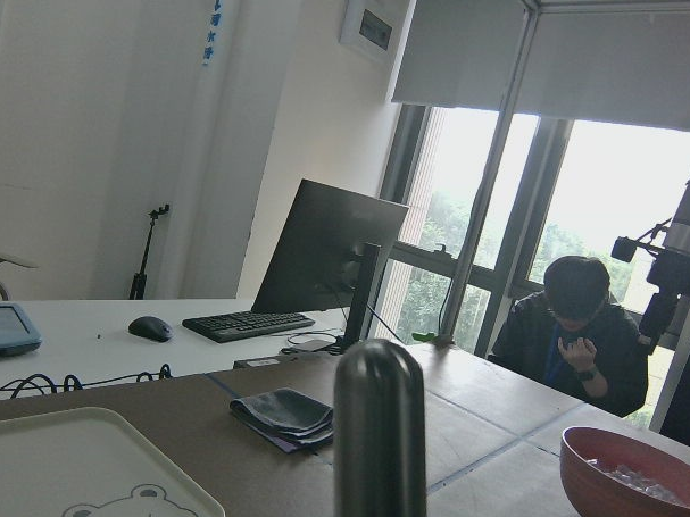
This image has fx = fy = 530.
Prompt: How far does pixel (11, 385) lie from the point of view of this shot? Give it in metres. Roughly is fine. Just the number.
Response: 0.9

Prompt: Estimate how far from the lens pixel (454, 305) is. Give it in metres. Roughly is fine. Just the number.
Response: 1.5

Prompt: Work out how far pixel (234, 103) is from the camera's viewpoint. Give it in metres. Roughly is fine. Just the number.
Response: 2.6

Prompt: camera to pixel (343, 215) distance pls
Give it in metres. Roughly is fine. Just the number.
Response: 1.3

